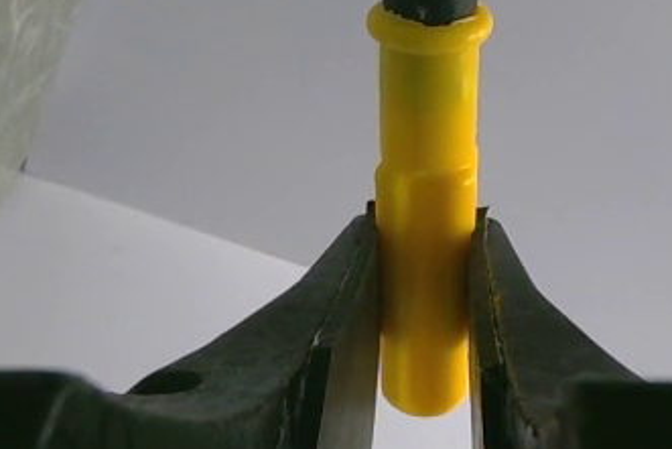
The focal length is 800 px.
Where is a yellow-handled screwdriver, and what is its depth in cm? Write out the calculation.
Location: (431, 23)
Opposite edges: (374, 34), (490, 30)
Size in pixels = √((490 − 374)² + (34 − 30)²) = 116 px
True size ≈ 1.8 cm
Depth = focal length × true size / size in pixels = 800 × 1.8 / 116 = 12.4 cm
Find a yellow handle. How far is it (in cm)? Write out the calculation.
Location: (427, 175)
Opposite edges: (376, 211), (476, 211)
Size in pixels = 476 − 376 = 100 px
True size ≈ 1.6 cm
Depth = focal length × true size / size in pixels = 800 × 1.6 / 100 = 12.8 cm
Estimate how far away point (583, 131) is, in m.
0.774
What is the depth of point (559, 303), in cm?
89.3
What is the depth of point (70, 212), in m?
0.773
